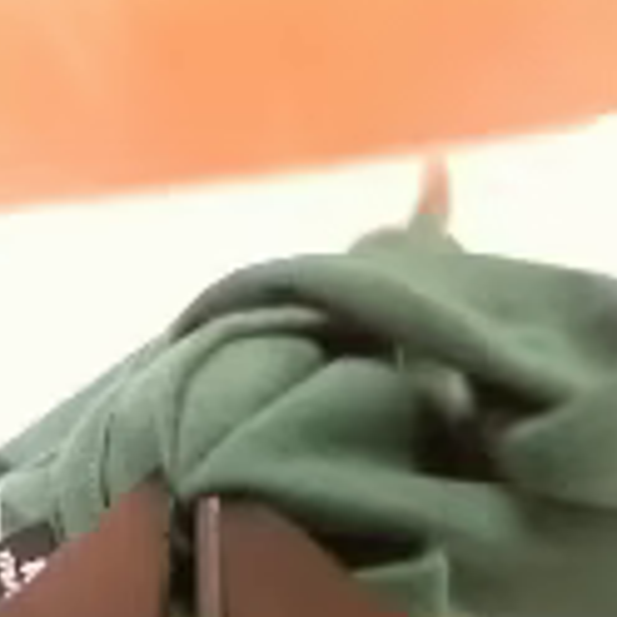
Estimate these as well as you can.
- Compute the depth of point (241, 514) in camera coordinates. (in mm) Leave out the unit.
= 169
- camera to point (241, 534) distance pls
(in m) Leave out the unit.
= 0.163
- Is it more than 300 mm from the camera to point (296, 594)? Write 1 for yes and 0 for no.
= 0
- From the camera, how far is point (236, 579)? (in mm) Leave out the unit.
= 151
